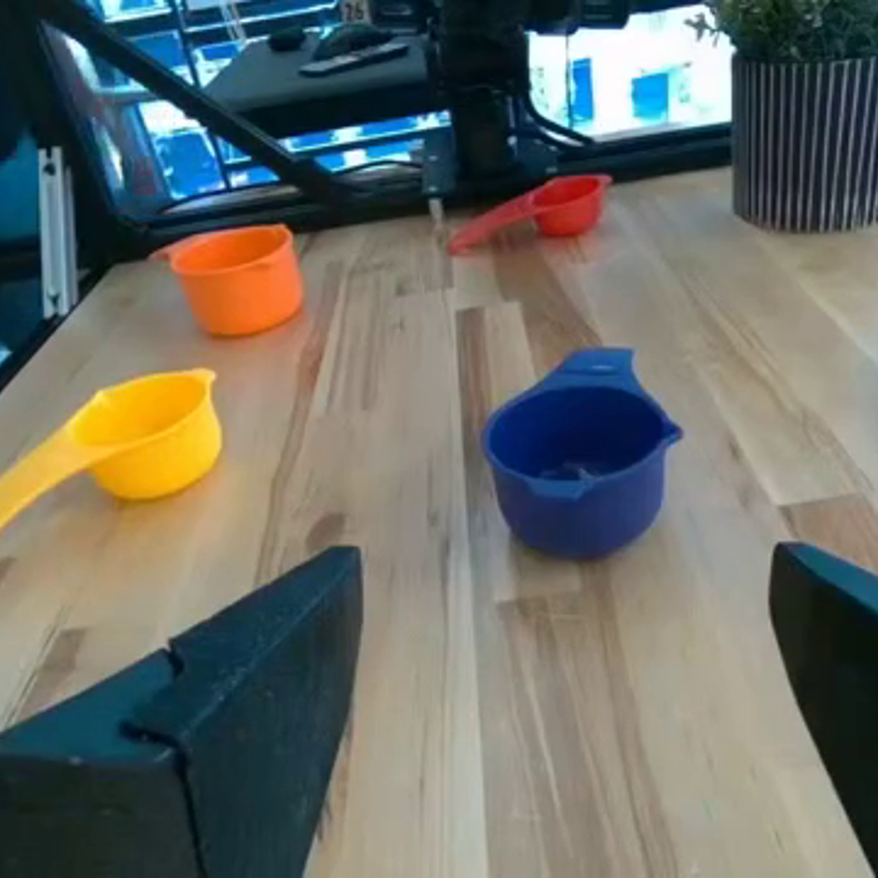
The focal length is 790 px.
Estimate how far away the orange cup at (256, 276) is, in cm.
53.1
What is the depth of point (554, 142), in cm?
75.5
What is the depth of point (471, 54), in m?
0.654
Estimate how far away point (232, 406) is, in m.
0.481
